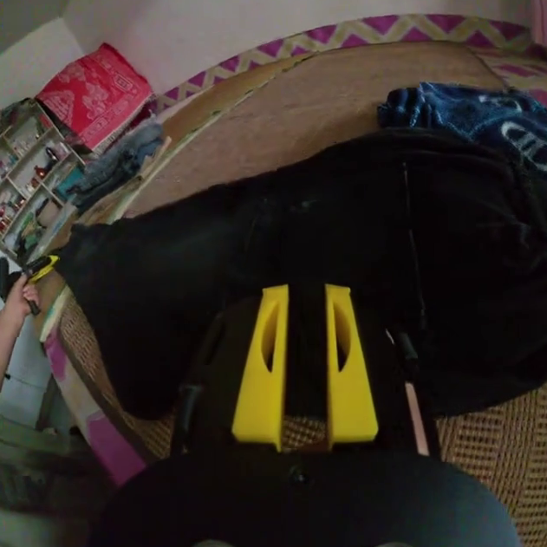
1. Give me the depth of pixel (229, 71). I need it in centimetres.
Around 157.4 centimeters.
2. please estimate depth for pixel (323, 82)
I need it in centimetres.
Maybe 65.3 centimeters.
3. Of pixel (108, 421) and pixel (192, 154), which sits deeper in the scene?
Pixel (192, 154) is farther.
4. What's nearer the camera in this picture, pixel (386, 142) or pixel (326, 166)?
Pixel (386, 142) is closer to the camera.
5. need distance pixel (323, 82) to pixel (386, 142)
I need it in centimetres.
Somewhere around 64.1 centimeters.
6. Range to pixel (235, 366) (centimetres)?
It's roughly 7.8 centimeters from the lens.
